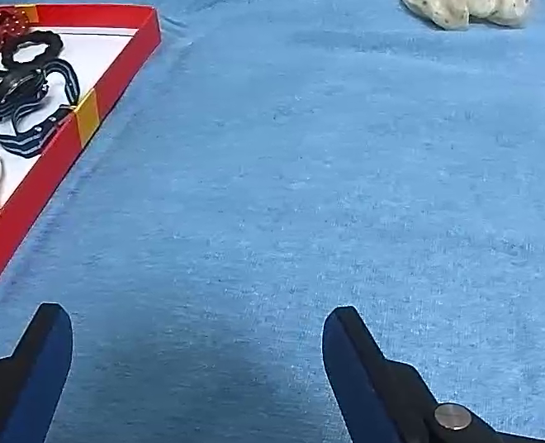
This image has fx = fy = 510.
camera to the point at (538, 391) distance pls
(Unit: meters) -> 0.204 m.
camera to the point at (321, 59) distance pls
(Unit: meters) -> 0.368 m.
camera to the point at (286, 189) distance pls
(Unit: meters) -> 0.286 m.
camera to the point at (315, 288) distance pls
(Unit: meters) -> 0.244 m.
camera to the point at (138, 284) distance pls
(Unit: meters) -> 0.242 m.
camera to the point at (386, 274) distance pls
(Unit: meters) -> 0.250 m.
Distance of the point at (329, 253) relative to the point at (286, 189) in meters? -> 0.048 m.
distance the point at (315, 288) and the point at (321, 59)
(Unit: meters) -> 0.198 m.
